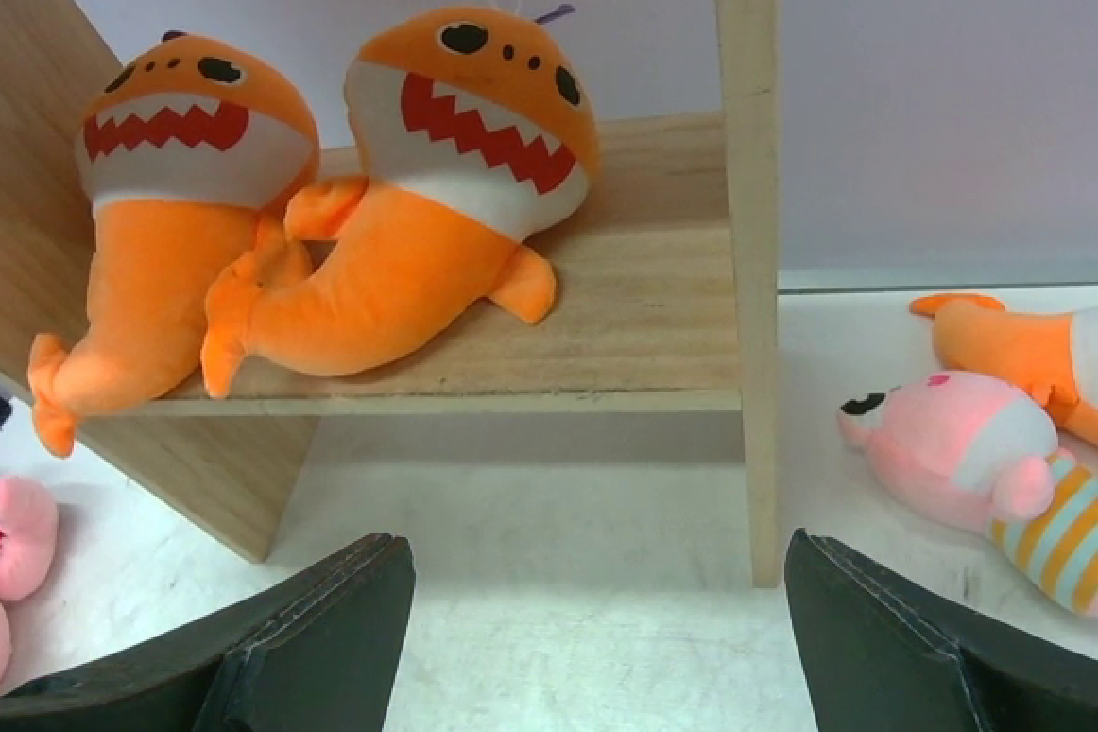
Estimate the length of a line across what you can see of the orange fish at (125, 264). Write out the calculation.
Physical span ~ 21.6 cm
Endpoints: (34, 412), (254, 56)
Span in pixels = sqrt((254 - 34)**2 + (412 - 56)**2) = 418 px
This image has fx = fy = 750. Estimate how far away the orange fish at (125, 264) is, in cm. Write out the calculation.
Distance = focal length * physical span / span in pixels = 750 * 21.6 / 418 = 38.8 cm
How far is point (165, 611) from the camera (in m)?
0.566
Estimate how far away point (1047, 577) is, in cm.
41.0
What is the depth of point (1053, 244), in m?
0.579
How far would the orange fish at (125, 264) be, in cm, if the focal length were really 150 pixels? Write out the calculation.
Distance = focal length * physical span / span in pixels = 150 * 21.6 / 418 = 7.8 cm
